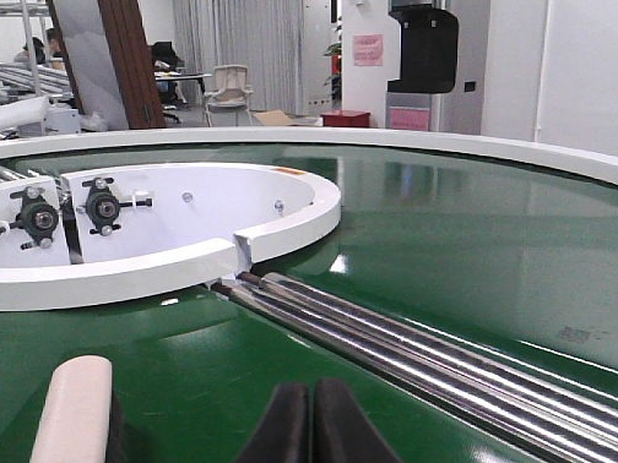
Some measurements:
Should you shift left or right to be lined up with the broom?
left
To line the tool tip up with the broom, do you move up or down in the image?
down
What forward advance puts the fingertips level with the broom? In cm, please.
about 15.7 centimeters
